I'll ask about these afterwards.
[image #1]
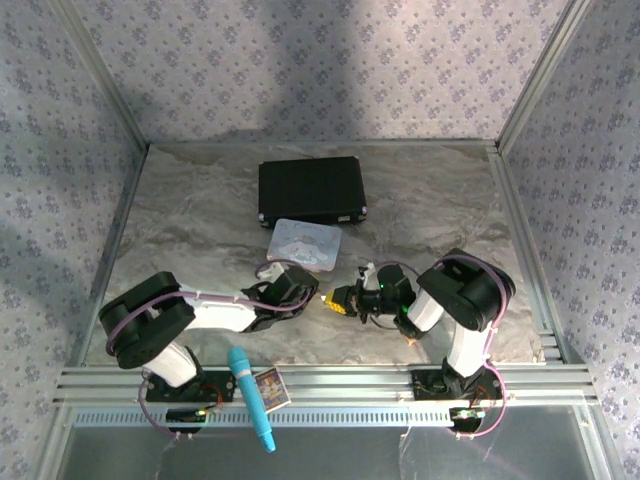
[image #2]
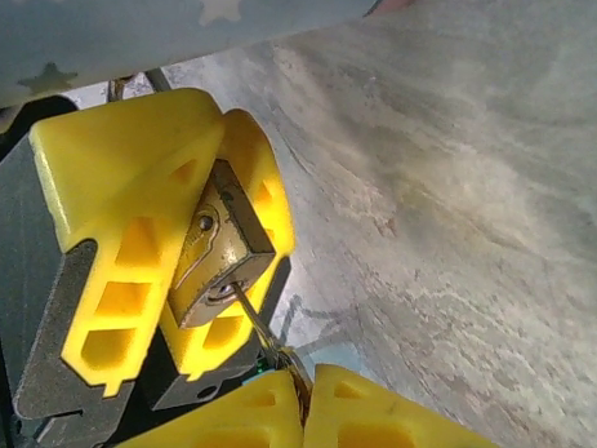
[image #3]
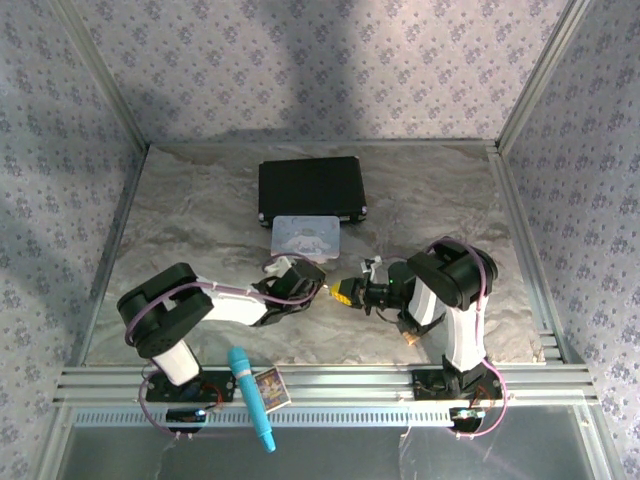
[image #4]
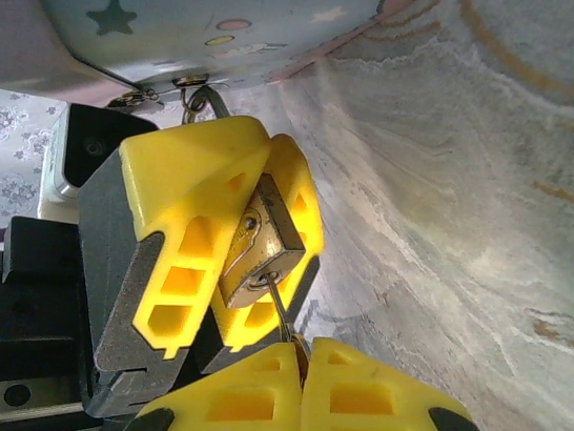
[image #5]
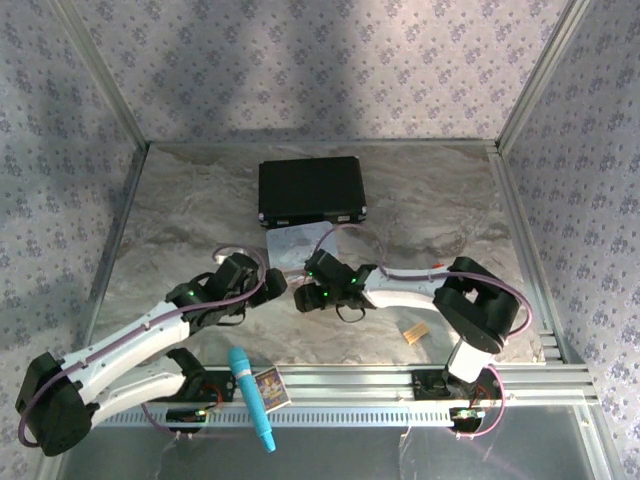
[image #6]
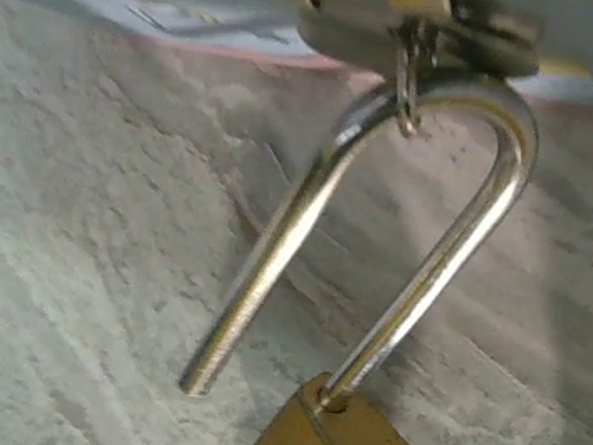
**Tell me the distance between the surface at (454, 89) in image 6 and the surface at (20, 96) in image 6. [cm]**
About 10.3 cm.

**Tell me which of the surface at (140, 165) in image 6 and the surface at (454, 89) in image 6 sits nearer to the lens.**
It's the surface at (454, 89) in image 6.

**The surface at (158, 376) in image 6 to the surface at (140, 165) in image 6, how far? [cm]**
It comes to 4.1 cm.

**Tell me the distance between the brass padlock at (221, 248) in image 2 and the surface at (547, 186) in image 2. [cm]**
Just about 5.8 cm.

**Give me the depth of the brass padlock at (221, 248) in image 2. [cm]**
About 9.6 cm from the camera.

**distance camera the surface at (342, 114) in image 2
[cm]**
It's roughly 11.5 cm from the lens.

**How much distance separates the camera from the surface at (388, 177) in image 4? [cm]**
10.3 cm or so.

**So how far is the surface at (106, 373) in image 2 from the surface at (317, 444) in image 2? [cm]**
My estimate is 5.2 cm.

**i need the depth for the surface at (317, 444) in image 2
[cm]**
Close to 6.6 cm.

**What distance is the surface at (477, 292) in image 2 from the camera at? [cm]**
It's about 8.4 cm away.

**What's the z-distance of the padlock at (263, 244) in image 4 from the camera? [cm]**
Maybe 9.6 cm.

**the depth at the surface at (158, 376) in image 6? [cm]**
Somewhere near 12.8 cm.

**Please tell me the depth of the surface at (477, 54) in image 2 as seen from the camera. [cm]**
Depth: 6.4 cm.

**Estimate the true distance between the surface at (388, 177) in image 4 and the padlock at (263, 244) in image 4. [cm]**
~3.6 cm

